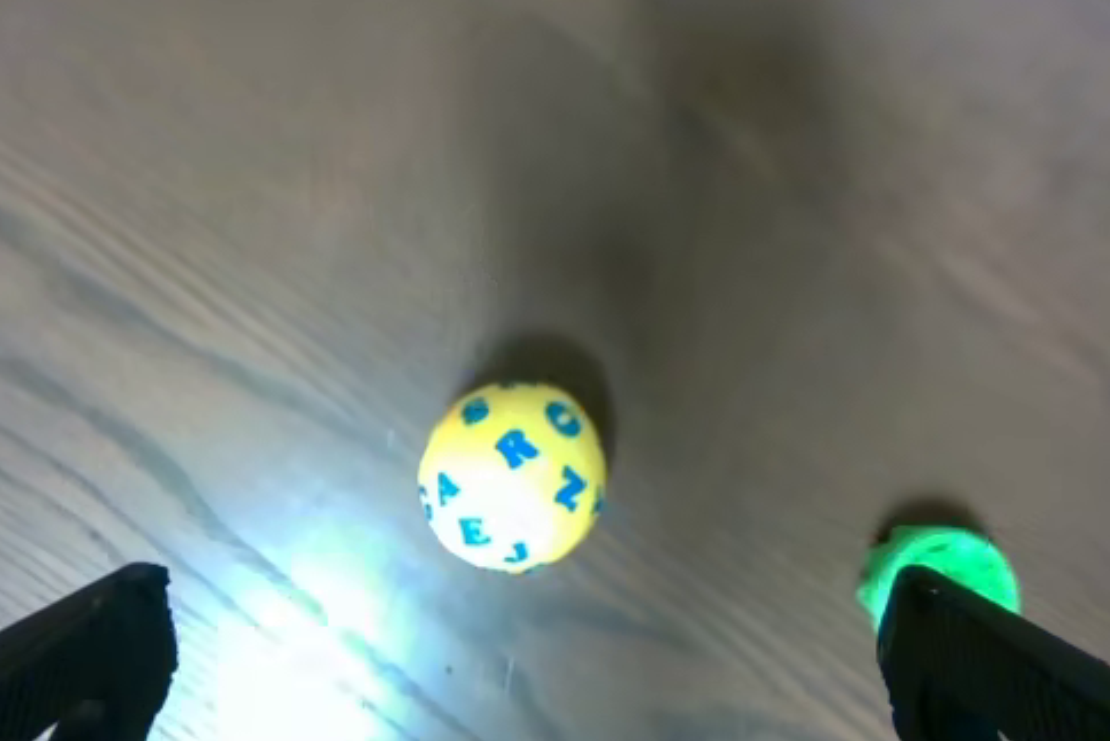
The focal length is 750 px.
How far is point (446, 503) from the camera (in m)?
0.24
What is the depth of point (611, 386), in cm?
30.5
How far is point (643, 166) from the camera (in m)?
0.31
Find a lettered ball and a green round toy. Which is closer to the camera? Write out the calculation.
Lettered ball: at (514, 469), depth ≈ 23.8 cm
Green round toy: at (957, 551), depth ≈ 28.4 cm
Comparison: 23.8 < 28.4
Answer: lettered ball
